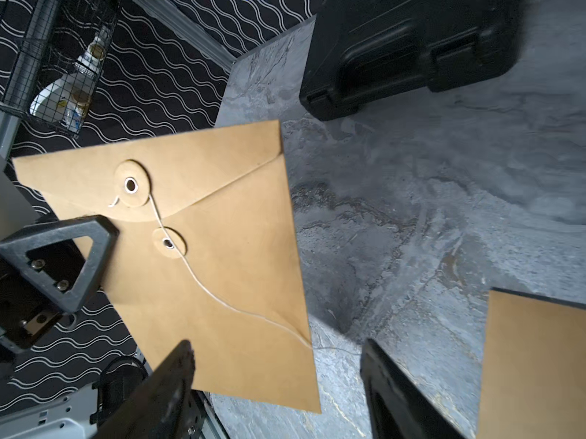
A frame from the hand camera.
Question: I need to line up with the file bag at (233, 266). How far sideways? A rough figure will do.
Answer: 3 cm to the left

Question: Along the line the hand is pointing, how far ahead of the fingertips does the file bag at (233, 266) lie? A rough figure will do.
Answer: 6 cm

